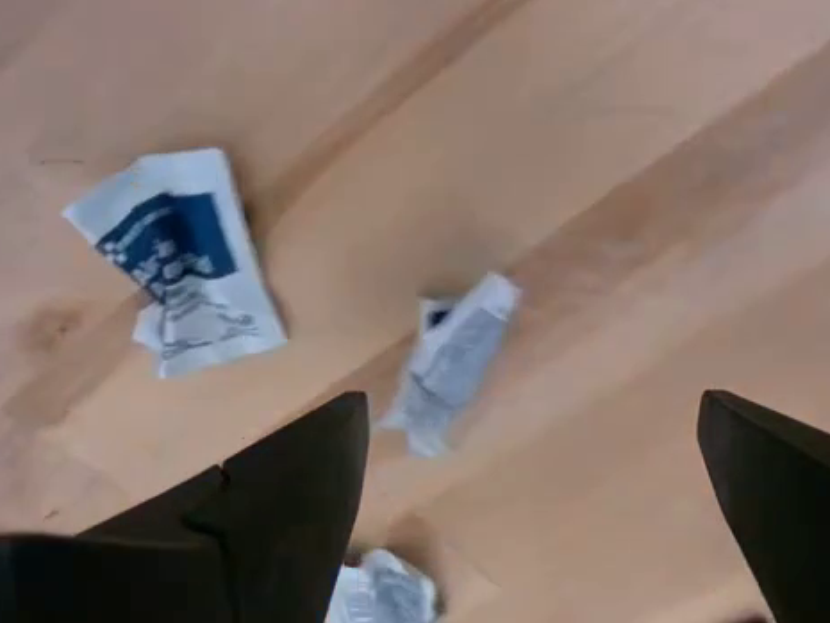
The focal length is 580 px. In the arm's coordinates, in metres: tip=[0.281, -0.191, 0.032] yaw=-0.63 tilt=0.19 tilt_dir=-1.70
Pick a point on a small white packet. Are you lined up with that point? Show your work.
Small white packet: pixel (463, 327)
Where the gripper would land: (508, 323)
Offset right in the picture ≈ -0.011 m
Offset up in the picture ≈ 0.002 m
Picture right, in the arm's axes = (cos(yaw), sin(yaw)) = (cos(-0.63), sin(-0.63)) = (0.808, -0.589)
Picture up, in the arm's axes = (-sin(yaw), cos(yaw)) = (0.589, 0.808)
Move = offset right · picture right + offset up · picture up = -0.011 · (0.808, -0.589) + 0.002 · (0.589, 0.808) = (-0.008, 0.008) m
Target = tip + move = (0.281, -0.191) + (-0.008, 0.008) = (0.273, -0.183) m
Length of the move = √((-0.008)² + 0.008²) = 0.011 m
Lined up (within 0.02 m)? 0.011 < 0.02, so yes
